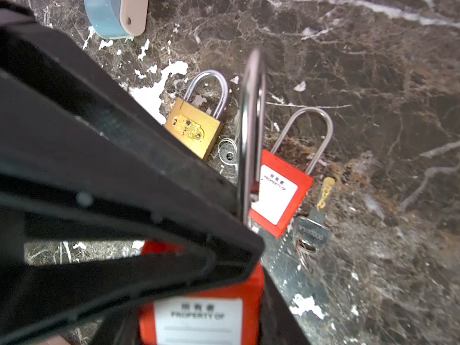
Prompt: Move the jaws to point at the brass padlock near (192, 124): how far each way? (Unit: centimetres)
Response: 0.1 to the left, then 0.3 up

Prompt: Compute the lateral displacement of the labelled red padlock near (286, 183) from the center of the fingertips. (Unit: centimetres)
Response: 6.3 to the right

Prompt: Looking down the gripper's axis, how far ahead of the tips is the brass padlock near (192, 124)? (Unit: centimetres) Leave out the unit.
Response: 13.0

